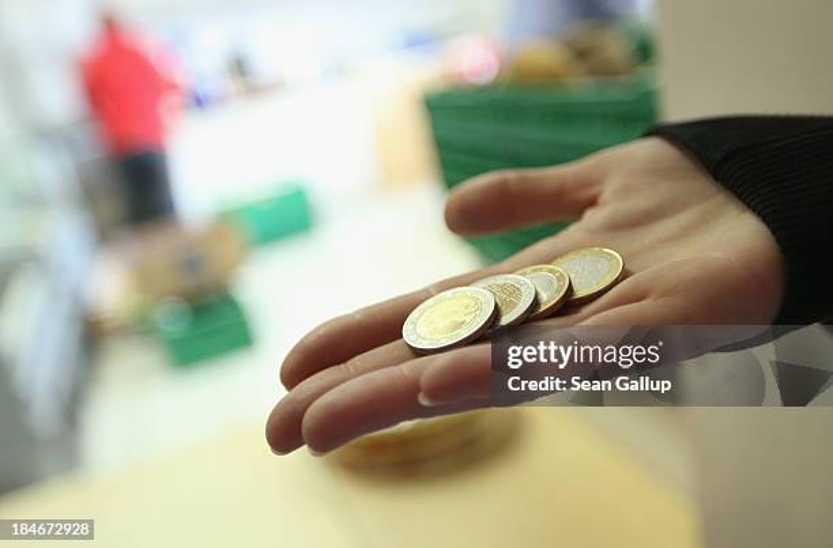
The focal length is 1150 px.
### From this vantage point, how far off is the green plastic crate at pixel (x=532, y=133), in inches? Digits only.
97.1

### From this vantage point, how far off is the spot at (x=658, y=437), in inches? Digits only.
76.1

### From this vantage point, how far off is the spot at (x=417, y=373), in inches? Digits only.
51.6

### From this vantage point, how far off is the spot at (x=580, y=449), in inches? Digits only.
74.0

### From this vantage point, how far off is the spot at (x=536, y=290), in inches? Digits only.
57.4

